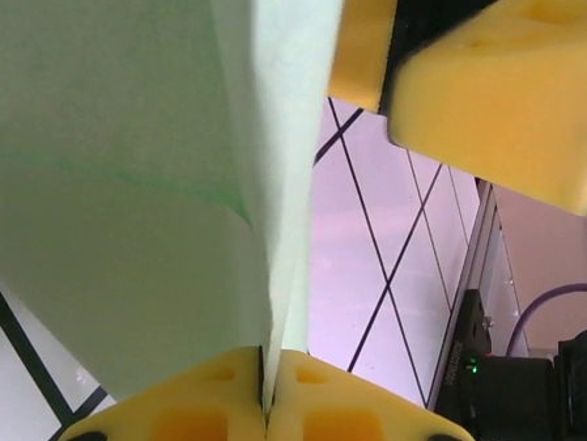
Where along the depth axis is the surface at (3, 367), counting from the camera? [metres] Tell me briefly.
Measured from the camera, the surface at (3, 367) is 0.114 metres away.
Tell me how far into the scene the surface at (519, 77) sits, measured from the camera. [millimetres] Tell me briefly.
From the viewpoint of this photo, the surface at (519, 77) is 84 millimetres away.
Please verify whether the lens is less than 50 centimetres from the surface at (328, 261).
Yes.
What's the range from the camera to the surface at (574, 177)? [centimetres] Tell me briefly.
From where the picture was taken, the surface at (574, 177) is about 9.3 centimetres away.
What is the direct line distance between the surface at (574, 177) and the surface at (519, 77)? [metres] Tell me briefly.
Taking depth into account, the surface at (574, 177) and the surface at (519, 77) are 0.021 metres apart.
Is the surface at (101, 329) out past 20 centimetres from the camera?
No.
